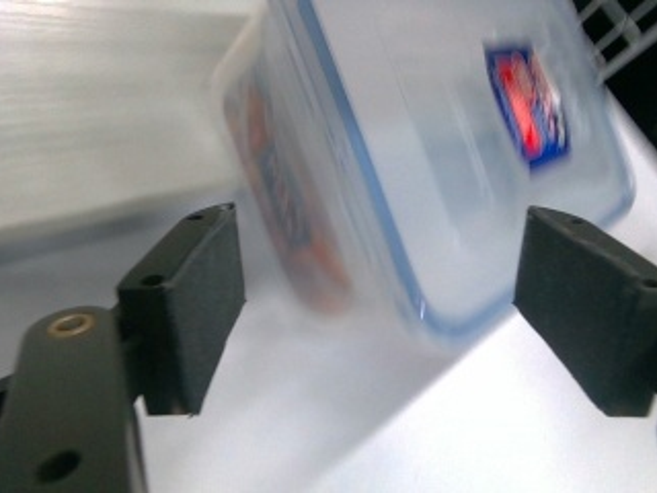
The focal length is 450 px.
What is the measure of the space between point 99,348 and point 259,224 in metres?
0.120

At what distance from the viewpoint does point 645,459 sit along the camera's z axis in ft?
0.795

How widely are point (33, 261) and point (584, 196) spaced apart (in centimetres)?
20.6

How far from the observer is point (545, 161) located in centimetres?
17.2

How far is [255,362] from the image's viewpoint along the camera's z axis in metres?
0.157

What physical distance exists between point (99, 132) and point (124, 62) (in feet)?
0.119

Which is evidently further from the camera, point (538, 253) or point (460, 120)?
point (460, 120)

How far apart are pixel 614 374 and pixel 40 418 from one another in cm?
8.9

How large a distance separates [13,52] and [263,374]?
134 mm

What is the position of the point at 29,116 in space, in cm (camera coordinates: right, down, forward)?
(-9.3, -4.1, 14.3)

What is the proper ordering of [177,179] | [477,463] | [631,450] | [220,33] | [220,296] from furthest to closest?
[631,450]
[220,33]
[477,463]
[177,179]
[220,296]

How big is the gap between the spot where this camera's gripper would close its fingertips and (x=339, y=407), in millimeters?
79

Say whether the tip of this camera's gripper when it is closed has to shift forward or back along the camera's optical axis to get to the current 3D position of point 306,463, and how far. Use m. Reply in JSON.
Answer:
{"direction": "forward", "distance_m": 0.038}

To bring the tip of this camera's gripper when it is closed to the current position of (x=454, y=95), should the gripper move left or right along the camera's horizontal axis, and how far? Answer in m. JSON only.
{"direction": "right", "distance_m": 0.028}

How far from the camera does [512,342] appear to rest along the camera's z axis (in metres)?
0.232

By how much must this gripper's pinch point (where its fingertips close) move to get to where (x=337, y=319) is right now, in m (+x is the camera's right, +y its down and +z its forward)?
(-0.012, 0.027, 0.065)

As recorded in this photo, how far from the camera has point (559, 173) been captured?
0.177 metres

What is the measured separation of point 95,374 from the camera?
62 millimetres

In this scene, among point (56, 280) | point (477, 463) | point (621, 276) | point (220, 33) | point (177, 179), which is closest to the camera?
point (621, 276)

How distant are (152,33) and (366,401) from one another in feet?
0.561

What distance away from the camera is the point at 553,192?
0.173 metres

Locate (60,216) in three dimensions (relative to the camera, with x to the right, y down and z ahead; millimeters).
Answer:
(-78, -9, 134)

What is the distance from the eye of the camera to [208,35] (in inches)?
7.95

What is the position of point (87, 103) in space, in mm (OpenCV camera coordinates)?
(-82, -48, 155)

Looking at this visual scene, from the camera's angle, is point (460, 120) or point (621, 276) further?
point (460, 120)

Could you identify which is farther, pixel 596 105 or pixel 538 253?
pixel 596 105

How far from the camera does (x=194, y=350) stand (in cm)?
8.2
